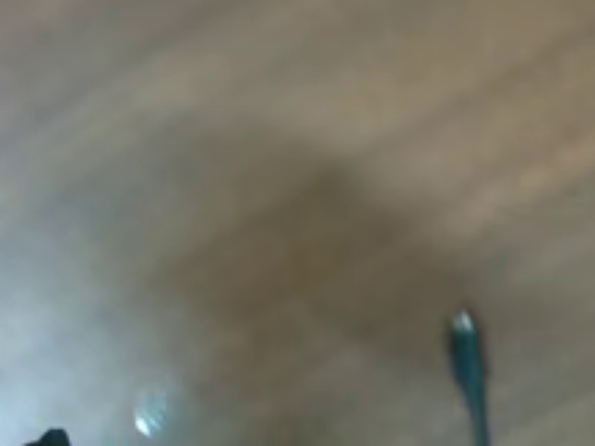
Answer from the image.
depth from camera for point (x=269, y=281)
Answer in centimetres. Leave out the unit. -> 42.1
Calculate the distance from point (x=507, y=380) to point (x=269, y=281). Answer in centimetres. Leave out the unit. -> 11.7
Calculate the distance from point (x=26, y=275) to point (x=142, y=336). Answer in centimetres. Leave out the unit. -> 7.0
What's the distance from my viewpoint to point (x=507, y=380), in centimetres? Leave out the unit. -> 37.2
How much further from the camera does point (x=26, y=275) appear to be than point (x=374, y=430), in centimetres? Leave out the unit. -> 7.8
